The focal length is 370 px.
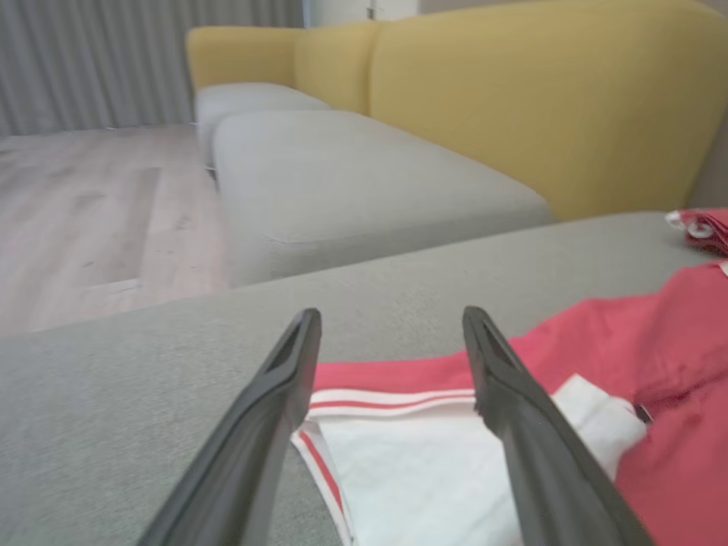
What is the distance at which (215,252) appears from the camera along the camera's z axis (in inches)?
47.01

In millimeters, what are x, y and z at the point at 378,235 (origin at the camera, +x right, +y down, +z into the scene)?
(22, -54, 539)

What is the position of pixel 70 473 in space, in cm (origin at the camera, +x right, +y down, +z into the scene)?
(-14.4, 9.9, 18.1)

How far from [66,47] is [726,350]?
373.6cm

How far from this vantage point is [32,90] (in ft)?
8.842

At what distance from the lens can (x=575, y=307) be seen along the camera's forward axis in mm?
235

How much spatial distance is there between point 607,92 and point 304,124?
2.437 ft

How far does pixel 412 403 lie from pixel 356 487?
4.7 centimetres

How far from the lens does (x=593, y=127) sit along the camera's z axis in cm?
62.3

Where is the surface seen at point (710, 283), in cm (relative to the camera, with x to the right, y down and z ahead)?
(27.5, 0.8, 26.7)

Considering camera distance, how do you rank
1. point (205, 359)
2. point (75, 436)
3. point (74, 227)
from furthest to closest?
point (74, 227), point (205, 359), point (75, 436)

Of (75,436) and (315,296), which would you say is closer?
(75,436)

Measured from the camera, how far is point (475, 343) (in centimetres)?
9.0

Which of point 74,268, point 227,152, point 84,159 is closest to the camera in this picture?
point 227,152

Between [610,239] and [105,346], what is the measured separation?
0.507 metres

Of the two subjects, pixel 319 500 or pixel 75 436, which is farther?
pixel 75 436

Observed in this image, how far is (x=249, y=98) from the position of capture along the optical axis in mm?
1680

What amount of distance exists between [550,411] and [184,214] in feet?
5.188

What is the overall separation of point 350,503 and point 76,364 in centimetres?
21.6

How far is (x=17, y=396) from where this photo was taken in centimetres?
23.1

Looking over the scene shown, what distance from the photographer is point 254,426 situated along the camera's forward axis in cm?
6.8

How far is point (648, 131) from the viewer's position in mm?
588
